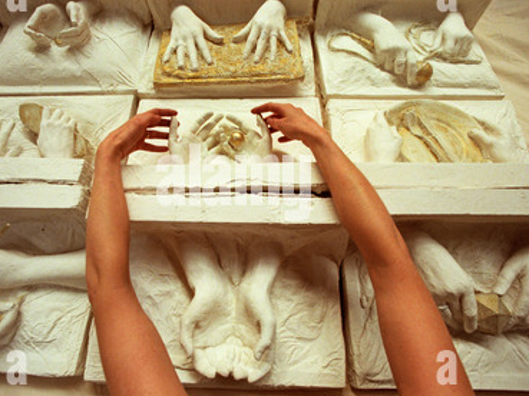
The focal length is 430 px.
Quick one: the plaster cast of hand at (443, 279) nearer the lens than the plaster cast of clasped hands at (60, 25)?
Yes.

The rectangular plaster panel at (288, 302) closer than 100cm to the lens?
Yes.

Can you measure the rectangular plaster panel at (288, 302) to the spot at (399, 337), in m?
0.252

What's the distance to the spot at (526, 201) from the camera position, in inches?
28.3

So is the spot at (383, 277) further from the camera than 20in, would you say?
Yes.

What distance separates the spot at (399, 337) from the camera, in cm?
59.4

